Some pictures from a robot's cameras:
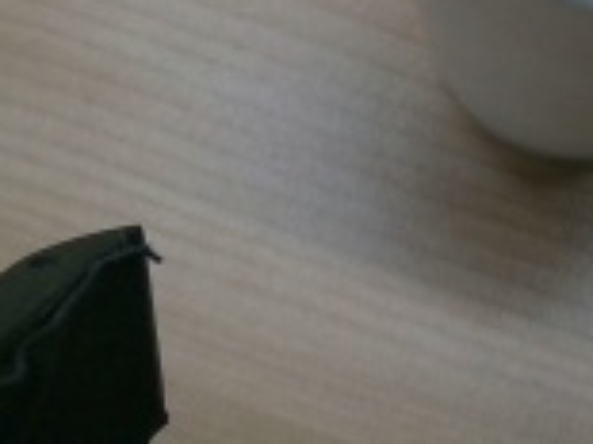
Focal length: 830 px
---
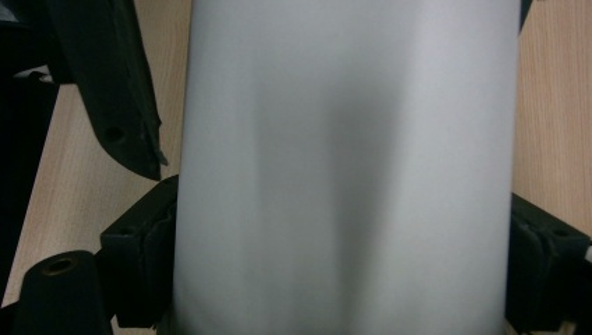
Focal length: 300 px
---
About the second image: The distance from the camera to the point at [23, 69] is 291 mm.
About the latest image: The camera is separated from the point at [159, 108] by 159 mm.
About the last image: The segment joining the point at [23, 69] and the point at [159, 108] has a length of 241 mm.
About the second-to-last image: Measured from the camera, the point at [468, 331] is 160 mm away.
